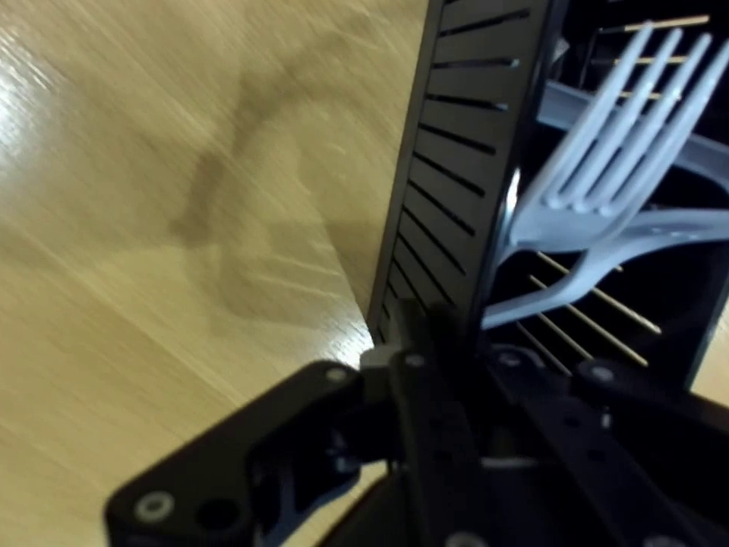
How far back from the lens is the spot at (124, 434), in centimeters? 23.3 cm
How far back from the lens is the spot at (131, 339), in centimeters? 21.9 cm
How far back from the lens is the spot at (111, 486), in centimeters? 24.1 cm
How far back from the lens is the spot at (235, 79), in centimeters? 19.3 cm
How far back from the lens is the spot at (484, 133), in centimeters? 13.5 cm
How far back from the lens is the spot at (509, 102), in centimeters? 12.4 cm
